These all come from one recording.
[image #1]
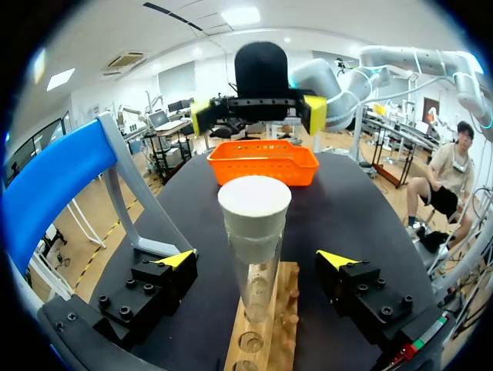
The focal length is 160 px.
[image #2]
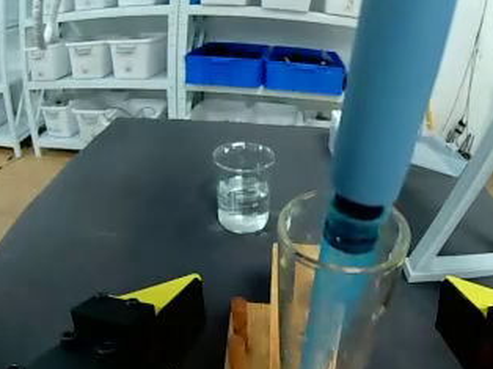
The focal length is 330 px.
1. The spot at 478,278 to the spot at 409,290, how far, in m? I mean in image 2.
Best guess: 0.1 m.
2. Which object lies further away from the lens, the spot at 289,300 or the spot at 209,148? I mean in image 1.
That's the spot at 209,148.
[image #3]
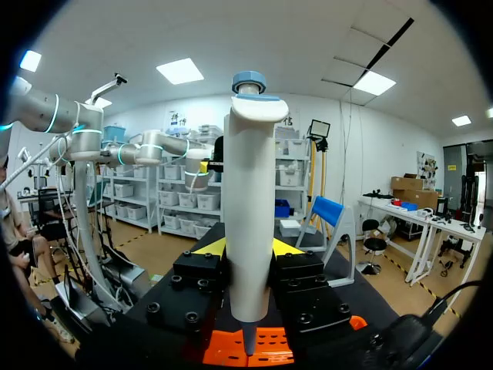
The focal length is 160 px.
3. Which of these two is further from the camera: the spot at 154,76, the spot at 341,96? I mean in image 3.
The spot at 341,96 is farther.
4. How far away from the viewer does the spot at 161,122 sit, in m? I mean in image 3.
2.9 m or so.
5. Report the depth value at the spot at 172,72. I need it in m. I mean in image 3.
Maybe 1.9 m.
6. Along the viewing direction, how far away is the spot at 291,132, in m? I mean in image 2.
The camera is 0.6 m from the spot at 291,132.
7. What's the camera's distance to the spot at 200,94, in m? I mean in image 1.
Its depth is about 4.5 m.
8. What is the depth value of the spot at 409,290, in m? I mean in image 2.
Depth: 0.3 m.
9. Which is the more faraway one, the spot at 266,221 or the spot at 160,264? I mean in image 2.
The spot at 266,221 is more distant.
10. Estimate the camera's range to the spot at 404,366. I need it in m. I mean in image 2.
0.2 m from the camera.
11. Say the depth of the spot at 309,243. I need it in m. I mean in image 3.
Around 0.8 m.
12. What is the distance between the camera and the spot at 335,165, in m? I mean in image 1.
That's 0.5 m.
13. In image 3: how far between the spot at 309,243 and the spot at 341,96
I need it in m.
roughly 2.9 m
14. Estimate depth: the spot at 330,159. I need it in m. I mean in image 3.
It's 2.6 m away.
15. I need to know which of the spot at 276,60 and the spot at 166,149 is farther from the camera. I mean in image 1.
The farther one is the spot at 166,149.
